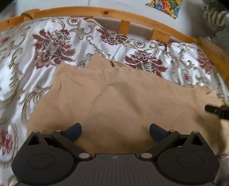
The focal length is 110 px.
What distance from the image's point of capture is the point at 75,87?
0.21 m

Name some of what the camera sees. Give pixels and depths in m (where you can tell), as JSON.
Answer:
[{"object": "large tan garment", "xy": [114, 98]}, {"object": "wooden slatted bed rail", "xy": [128, 15], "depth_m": 0.421}, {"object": "white bedspread", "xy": [60, 42], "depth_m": 0.283}]

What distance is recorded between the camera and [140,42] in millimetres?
475

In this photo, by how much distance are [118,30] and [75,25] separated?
23.9cm

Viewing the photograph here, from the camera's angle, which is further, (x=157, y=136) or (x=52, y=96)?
(x=52, y=96)

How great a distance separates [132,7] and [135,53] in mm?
339

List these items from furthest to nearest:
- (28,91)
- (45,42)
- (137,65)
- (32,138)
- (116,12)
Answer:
1. (116,12)
2. (137,65)
3. (45,42)
4. (28,91)
5. (32,138)

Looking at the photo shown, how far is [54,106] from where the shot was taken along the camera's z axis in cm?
16.0

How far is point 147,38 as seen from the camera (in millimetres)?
543

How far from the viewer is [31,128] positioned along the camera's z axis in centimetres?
11.4

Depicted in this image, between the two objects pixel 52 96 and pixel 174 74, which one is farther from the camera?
pixel 174 74

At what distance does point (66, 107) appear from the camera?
168mm

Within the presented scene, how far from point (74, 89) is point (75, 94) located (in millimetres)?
14

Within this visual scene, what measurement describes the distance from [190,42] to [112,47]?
0.57 meters

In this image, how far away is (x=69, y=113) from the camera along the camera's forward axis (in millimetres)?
162

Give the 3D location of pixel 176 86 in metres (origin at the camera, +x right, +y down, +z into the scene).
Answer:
(0.170, -0.036, 0.264)

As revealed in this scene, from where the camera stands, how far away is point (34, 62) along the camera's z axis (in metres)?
0.20

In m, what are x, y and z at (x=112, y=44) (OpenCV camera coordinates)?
(-0.012, -0.235, 0.416)
